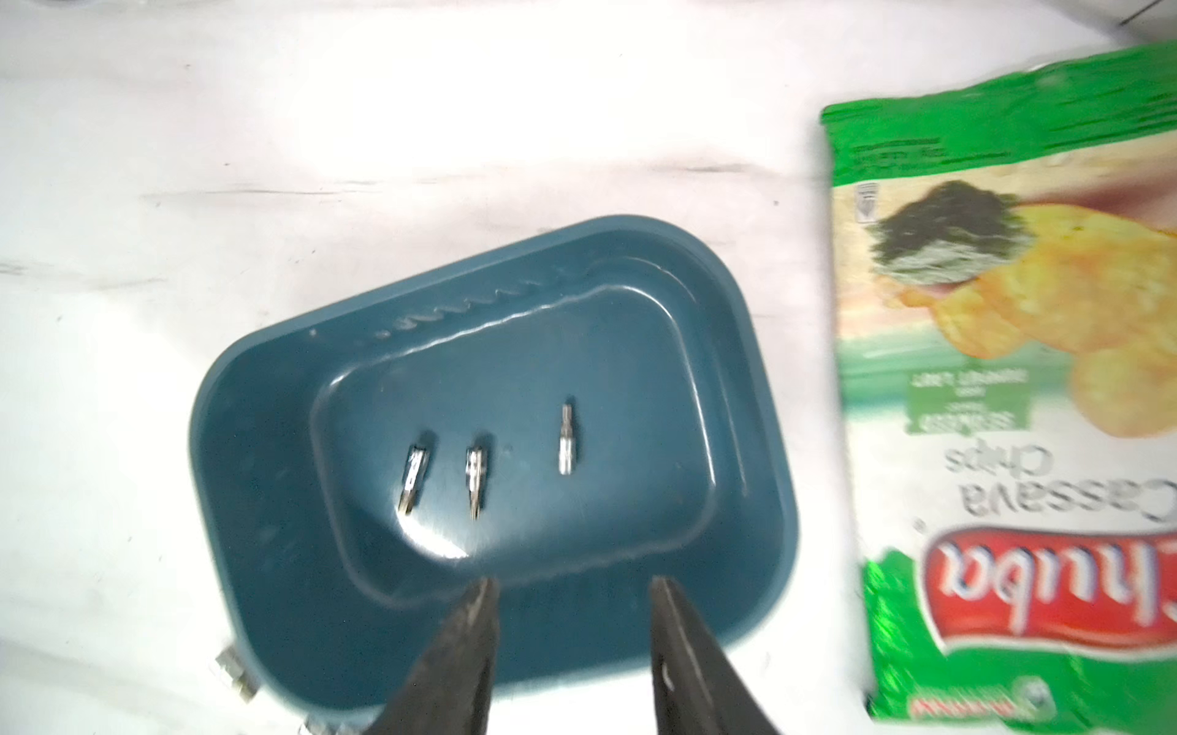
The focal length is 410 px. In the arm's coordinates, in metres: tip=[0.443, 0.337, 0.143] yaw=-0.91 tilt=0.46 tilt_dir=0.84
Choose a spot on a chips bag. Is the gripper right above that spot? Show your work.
Chips bag: at (1007, 187)
Going straight down, the gripper lands at: (598, 467)
Offset right in the picture ~ 0.179 m
Offset up in the picture ~ 0.126 m
Picture right, in the arm's axes = (cos(yaw), sin(yaw)) = (cos(-0.91), sin(-0.91)) = (0.614, -0.790)
Picture up, in the arm's axes = (-sin(yaw), cos(yaw)) = (0.790, 0.614)
Move = offset right * picture right + offset up * picture up = 0.179 * (0.614, -0.790) + 0.126 * (0.790, 0.614) = (0.209, -0.064) m
Goal = tip + move = (0.443, 0.337) + (0.209, -0.064) = (0.652, 0.273) m
Distance to move = sqrt(0.209**2 + (-0.064)**2) = 0.219 m
Lined up (within 0.02 m)? 0.219 >= 0.02, so no
